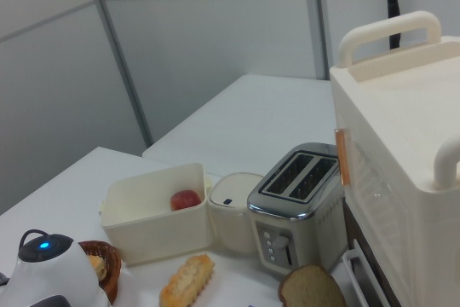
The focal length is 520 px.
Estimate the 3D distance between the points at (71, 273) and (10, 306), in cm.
8.2
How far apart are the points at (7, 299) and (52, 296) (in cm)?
5.4
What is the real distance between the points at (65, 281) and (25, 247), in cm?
7.2
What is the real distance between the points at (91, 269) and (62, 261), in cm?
6.0
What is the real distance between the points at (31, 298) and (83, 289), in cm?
7.3
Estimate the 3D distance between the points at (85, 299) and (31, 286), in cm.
8.2
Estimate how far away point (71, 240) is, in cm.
70.9
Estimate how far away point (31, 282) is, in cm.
66.3
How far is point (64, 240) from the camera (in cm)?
70.3
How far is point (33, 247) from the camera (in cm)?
69.2
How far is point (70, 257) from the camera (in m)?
0.687
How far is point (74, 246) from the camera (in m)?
0.704
